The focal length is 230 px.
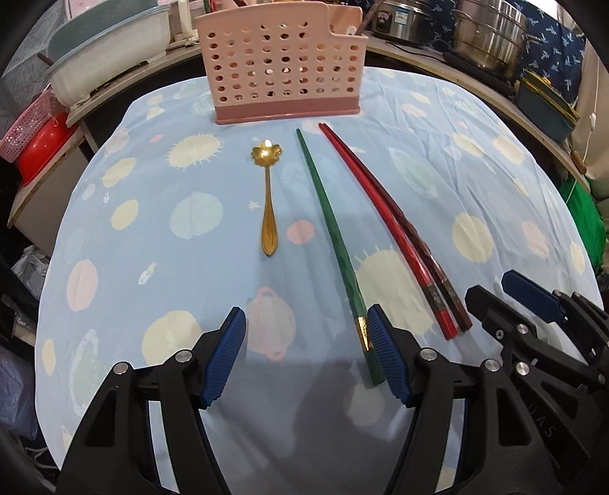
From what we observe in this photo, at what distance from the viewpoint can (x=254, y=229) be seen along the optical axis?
16.6 cm

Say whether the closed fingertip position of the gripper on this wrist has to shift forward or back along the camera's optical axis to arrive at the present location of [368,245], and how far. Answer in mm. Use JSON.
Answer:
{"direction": "forward", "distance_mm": 27}

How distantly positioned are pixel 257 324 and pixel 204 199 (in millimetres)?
114

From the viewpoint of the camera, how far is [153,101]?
309 millimetres

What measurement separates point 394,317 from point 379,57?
77.0 cm

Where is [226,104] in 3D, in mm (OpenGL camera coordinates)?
(-94, 170, -232)

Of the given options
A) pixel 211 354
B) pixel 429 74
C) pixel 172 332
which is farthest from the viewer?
pixel 429 74

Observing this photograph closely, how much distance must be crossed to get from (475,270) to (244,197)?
194mm

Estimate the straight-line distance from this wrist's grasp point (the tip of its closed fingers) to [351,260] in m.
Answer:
0.045

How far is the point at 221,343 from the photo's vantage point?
3.38 inches

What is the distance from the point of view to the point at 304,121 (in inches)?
9.60

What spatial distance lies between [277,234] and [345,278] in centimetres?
5.6

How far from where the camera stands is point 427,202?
18.0 cm

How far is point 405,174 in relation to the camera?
0.198 m

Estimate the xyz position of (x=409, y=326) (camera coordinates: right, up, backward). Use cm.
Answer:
(6.4, -4.8, -12.8)

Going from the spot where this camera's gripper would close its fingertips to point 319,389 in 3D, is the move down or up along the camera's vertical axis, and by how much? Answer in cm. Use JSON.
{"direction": "down", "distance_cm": 4.2}

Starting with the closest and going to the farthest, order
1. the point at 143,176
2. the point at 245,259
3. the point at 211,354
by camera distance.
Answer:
the point at 211,354, the point at 245,259, the point at 143,176

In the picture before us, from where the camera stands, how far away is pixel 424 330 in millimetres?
125

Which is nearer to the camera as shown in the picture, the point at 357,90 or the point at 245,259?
the point at 245,259

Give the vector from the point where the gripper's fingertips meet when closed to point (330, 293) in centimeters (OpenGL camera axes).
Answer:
(1.6, 0.7, -0.9)

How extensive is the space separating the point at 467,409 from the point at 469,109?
1.514ft

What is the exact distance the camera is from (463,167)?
0.683 feet

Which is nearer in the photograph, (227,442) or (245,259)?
(227,442)

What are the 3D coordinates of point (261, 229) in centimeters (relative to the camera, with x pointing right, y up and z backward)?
(-3.1, 1.3, -16.6)

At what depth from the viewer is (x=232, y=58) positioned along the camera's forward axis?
0.182 metres

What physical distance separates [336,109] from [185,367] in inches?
11.51

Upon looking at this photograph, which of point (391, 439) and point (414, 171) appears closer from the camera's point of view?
point (391, 439)
